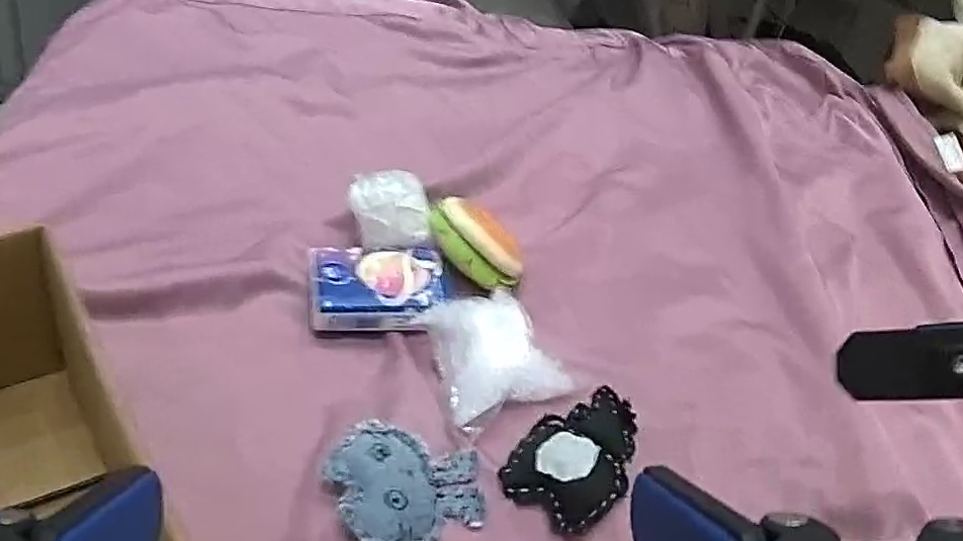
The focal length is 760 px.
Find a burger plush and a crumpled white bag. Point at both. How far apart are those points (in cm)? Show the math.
Burger plush: at (475, 244), depth ~ 42.0 cm
Crumpled white bag: at (389, 206), depth ~ 42.4 cm
Difference in the image plane ~ 5.2 cm
Depth difference = 42.4 - 42.0 = 0.4 cm
Straight-line distance = sqrt(difference in the image plane**2 + depth difference**2) = sqrt(5.2**2 + 0.4**2) = 5.2 cm
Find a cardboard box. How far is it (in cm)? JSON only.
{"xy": [3, 309], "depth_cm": 31.2}
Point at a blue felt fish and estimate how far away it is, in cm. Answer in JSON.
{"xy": [392, 502], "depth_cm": 31.8}
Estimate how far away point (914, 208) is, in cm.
56.7
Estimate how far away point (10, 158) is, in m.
0.463
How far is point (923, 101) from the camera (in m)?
0.661
